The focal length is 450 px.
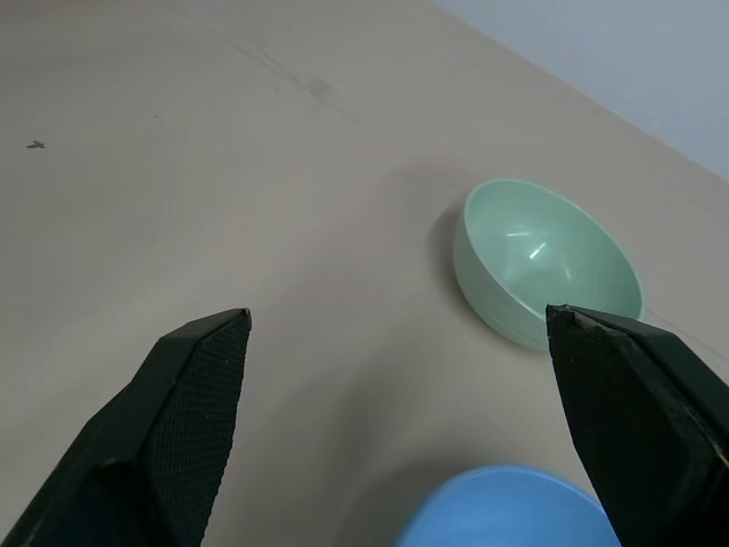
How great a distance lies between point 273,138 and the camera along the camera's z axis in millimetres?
346

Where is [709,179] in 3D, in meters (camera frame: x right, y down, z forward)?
(0.490, -0.131, 0.621)

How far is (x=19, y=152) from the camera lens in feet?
0.84

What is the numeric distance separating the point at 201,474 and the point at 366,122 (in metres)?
0.37

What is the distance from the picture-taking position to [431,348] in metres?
0.27

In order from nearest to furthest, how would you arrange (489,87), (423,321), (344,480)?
1. (344,480)
2. (423,321)
3. (489,87)

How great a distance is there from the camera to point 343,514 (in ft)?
0.63

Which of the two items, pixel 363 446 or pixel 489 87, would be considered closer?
pixel 363 446

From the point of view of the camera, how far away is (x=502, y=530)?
189 millimetres

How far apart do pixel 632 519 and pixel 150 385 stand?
0.249 feet

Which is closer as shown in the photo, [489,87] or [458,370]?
[458,370]

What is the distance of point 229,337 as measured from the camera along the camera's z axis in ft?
0.29

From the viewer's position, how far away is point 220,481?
0.269 ft

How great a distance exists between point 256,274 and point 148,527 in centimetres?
20.1

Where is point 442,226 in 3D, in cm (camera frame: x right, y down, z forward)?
(6.4, -3.6, 34.2)

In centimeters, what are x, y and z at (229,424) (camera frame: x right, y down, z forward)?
(-2.5, 3.0, 8.8)

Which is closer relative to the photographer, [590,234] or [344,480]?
[344,480]

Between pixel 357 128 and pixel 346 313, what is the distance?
0.660 feet

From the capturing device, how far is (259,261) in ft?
0.86

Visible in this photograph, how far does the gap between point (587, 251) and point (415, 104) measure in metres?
0.24

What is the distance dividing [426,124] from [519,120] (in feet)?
0.51

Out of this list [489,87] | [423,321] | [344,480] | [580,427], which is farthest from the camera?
[489,87]

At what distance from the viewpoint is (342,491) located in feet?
0.65
